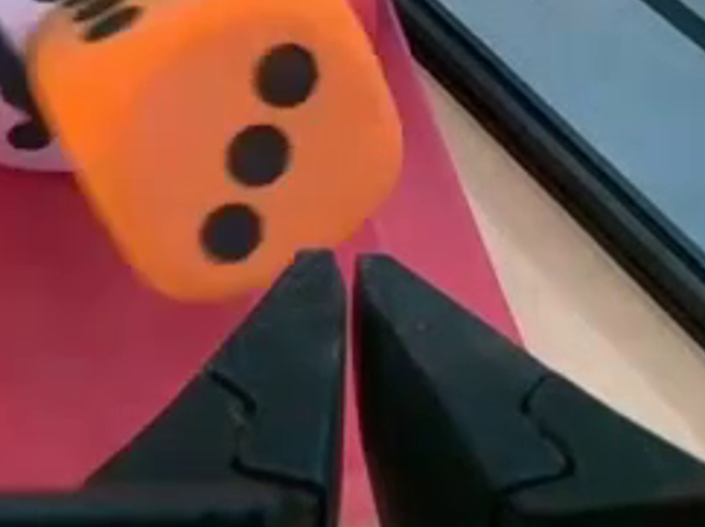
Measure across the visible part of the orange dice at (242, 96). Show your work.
Real size: about 8.1 cm
Edges: (83, 185), (363, 29)
Size in pixels = sqrt((363 - 83)^2 + (185 - 29)^2) = 321 px
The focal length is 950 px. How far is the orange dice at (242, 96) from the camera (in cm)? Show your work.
Depth = focal length * real size / size in pixels = 950 * 8.1 / 321 = 24.0 cm
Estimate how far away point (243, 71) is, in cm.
23.6
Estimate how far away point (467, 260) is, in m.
0.377
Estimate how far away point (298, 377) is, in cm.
7.4
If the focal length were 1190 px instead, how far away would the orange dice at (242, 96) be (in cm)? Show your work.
Depth = focal length * real size / size in pixels = 1190 * 8.1 / 321 = 30.0 cm
